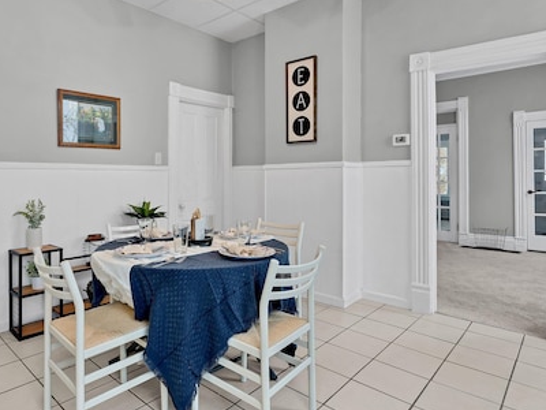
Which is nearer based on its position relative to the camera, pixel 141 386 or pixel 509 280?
pixel 141 386

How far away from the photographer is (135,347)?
2461 millimetres

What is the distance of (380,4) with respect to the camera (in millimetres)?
3739

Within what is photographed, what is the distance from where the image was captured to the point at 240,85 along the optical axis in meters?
4.68

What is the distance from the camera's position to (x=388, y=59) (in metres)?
3.75

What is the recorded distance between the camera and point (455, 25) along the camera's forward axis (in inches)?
136

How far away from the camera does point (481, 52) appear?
10.9ft

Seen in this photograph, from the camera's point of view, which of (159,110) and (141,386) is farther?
(159,110)

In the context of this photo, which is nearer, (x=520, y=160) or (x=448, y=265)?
(x=448, y=265)

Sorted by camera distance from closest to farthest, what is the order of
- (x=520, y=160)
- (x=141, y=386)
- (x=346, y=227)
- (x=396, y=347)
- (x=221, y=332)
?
(x=221, y=332), (x=141, y=386), (x=396, y=347), (x=346, y=227), (x=520, y=160)

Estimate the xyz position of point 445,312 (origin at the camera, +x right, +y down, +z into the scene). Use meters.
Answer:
(1.49, 0.94, 3.76)

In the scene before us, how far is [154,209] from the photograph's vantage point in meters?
3.66

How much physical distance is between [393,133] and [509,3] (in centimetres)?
128

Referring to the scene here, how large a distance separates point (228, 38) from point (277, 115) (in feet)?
4.48

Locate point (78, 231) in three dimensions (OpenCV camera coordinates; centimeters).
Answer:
(-176, 24, 319)

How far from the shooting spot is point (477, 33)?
3365 millimetres

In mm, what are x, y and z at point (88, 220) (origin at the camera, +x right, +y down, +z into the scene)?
(-1700, 146, 3254)

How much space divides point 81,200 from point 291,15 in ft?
9.03

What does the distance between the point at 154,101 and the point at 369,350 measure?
297 centimetres

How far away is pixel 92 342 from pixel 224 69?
3751mm

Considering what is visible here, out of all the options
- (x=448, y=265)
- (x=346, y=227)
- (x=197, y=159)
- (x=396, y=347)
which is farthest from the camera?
(x=448, y=265)

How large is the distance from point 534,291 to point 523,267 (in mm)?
1253

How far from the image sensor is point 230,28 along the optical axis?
4.23m
